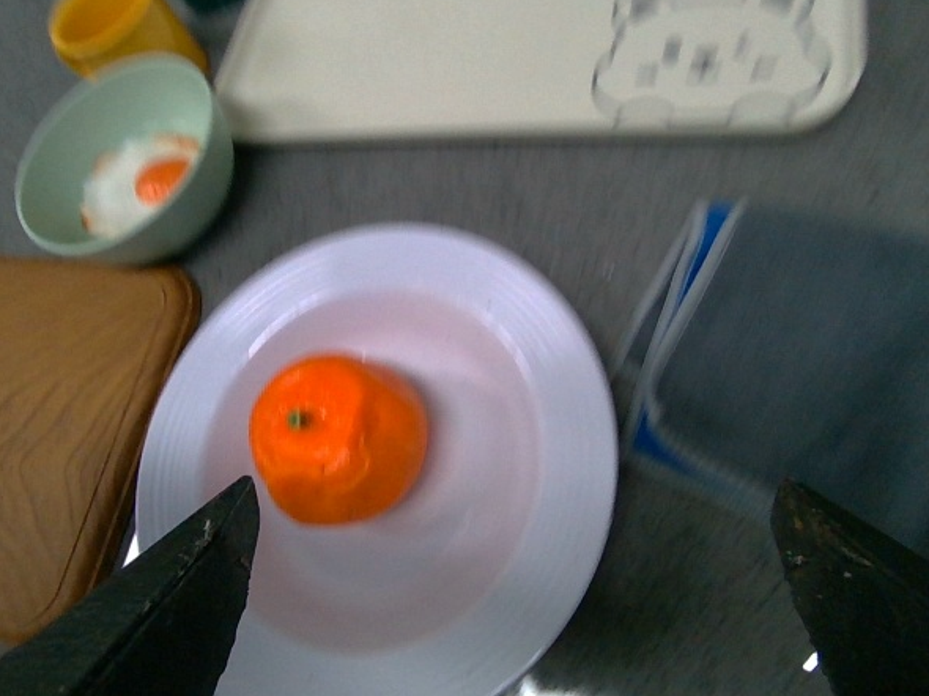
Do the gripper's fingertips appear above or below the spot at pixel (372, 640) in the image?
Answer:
above
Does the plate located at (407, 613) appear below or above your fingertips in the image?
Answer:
below
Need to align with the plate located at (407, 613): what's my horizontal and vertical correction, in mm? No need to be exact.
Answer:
left 26 millimeters / down 148 millimeters
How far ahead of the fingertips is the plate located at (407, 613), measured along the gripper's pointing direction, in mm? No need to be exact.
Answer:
90 millimeters
